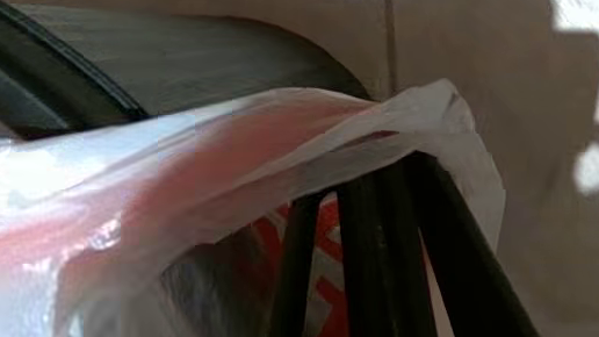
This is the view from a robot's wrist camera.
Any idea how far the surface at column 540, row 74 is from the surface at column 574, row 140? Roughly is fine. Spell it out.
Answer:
Three centimetres
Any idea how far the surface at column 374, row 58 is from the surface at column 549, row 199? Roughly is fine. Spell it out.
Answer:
Eleven centimetres
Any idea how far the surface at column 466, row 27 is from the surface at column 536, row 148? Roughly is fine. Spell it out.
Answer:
Seven centimetres
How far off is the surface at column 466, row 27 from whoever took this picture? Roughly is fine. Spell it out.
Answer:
Thirty-five centimetres
